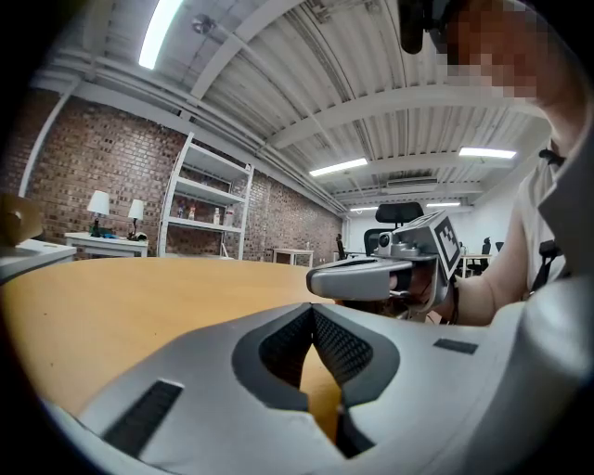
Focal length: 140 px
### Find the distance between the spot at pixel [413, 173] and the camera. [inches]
Roughly 117.1 inches.

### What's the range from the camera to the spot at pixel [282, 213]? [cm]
That's 309.8 centimetres.

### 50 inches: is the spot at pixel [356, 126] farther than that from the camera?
Yes

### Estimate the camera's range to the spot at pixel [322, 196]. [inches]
163.3 inches or so.

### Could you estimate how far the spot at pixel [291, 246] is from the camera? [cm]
About 331.1 centimetres from the camera.

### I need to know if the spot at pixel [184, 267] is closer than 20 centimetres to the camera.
No

